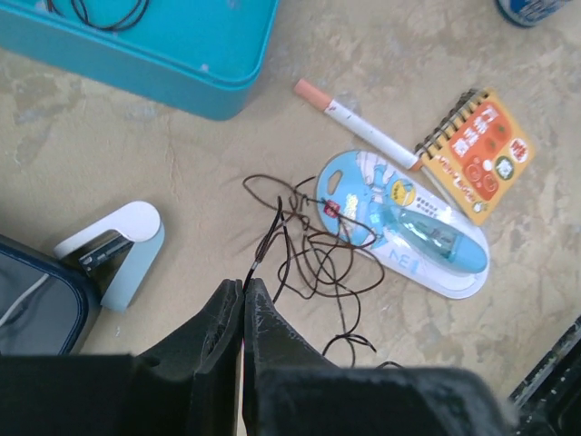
Which one is closer to the lens, pixel (339, 337) or pixel (90, 383), in this image?
[A] pixel (90, 383)
[B] pixel (339, 337)
[A]

I want to know how far pixel (107, 91) is from the camera.
[A] 2.9 centimeters
[B] 26.8 centimeters
[C] 6.1 centimeters
[D] 12.8 centimeters
[B]

Estimate depth: pixel (34, 132).
[A] 15.4 centimeters
[B] 24.9 centimeters
[B]

